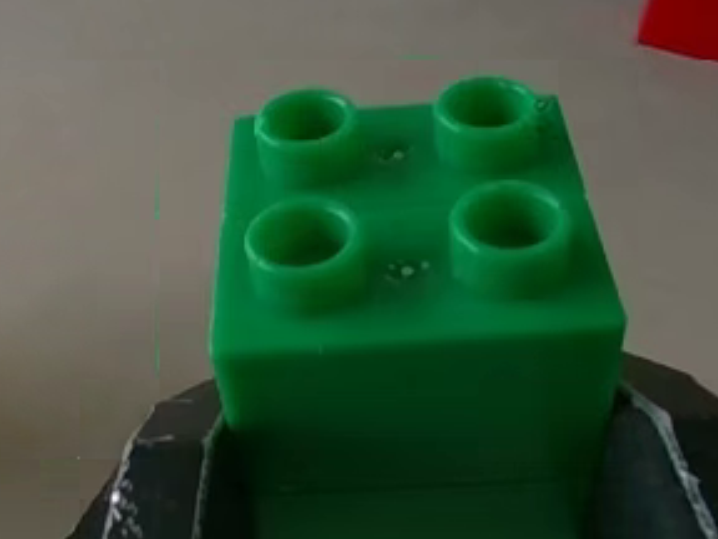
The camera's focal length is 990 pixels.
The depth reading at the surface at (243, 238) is 3 inches.
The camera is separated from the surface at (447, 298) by 3 inches.
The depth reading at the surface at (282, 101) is 4 inches.
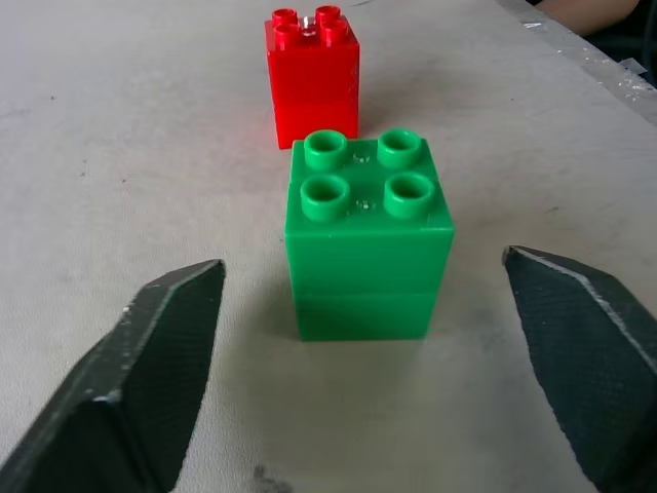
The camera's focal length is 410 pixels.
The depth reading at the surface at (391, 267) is 3 inches.
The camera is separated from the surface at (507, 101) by 7 inches.
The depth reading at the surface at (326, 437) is 3 inches.
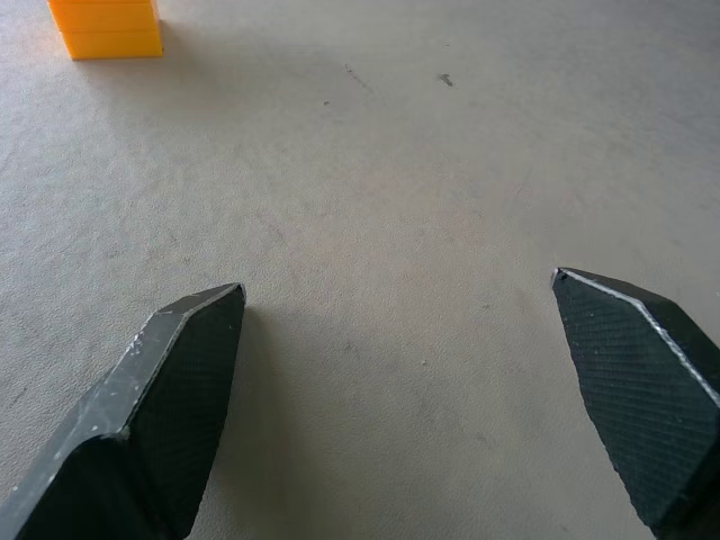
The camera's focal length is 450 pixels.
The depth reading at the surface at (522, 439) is 4 inches.
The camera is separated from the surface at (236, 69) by 6 inches.
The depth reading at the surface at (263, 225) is 5 inches.
